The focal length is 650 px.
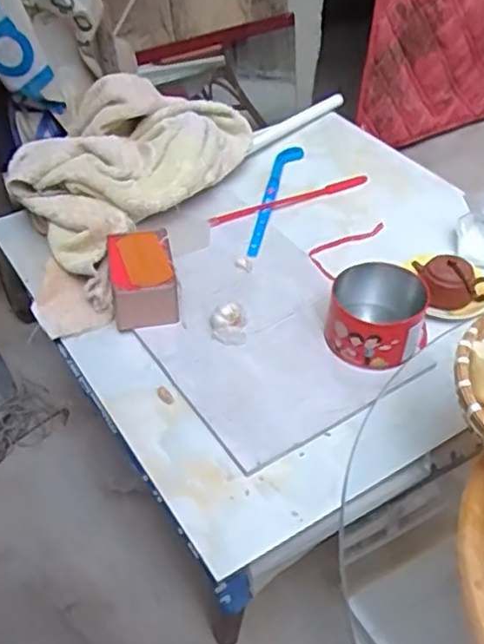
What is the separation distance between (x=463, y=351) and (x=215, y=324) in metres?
0.383

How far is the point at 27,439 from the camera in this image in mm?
1391

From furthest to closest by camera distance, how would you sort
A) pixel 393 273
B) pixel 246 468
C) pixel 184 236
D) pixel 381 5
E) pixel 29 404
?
pixel 381 5
pixel 29 404
pixel 184 236
pixel 393 273
pixel 246 468

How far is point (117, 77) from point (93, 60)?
9.7 centimetres

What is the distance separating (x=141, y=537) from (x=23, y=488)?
0.272 metres

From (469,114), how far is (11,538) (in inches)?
77.97

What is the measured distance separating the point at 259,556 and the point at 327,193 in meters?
0.742

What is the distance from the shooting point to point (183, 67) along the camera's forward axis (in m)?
1.725

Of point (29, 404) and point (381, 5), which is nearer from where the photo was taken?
point (29, 404)

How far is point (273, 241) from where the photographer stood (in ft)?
3.693

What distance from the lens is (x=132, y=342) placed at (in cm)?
96.2

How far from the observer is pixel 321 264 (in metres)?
1.099

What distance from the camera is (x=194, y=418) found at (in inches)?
33.56

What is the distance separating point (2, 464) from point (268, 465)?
77.4cm

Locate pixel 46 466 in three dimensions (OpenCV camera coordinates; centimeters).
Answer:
(-41.9, 31.0, 136.9)

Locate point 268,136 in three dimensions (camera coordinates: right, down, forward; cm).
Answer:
(5.3, -38.3, 136.6)

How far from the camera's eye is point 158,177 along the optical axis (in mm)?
1151

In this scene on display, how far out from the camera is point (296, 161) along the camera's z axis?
1.338m

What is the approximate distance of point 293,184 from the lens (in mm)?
1288

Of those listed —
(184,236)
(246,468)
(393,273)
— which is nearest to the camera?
(246,468)

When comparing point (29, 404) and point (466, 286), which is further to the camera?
point (29, 404)

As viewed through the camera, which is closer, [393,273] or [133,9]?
[393,273]

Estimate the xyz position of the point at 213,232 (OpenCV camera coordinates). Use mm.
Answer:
(-51, -156, 1141)
